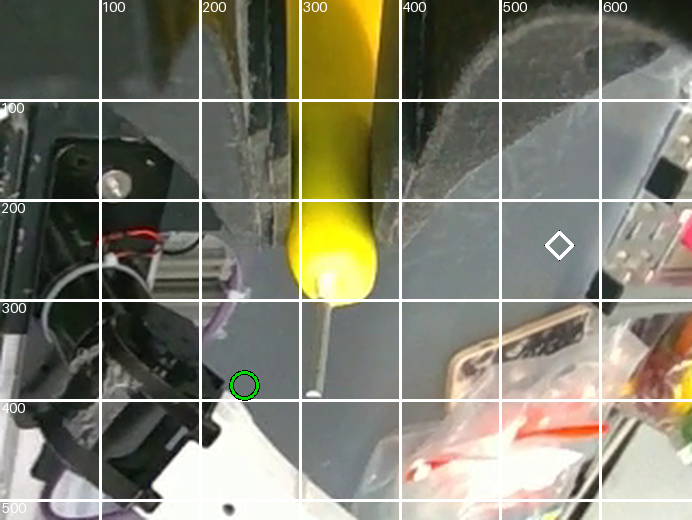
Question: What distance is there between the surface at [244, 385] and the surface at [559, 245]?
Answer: 11.2 in

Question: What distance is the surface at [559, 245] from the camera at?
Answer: Depth: 30.4 in.

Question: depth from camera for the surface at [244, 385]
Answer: 26.3 in from the camera.

